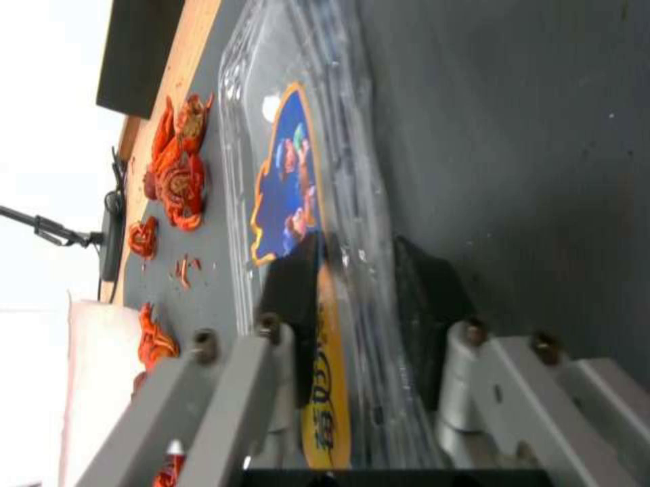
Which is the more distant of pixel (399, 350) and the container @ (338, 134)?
The container @ (338, 134) is farther.
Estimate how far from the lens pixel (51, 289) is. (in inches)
That's 40.8 in.
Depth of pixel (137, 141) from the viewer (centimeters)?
It's about 63.4 cm away.
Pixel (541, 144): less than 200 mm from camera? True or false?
true
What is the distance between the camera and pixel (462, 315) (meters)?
0.087 m from the camera.
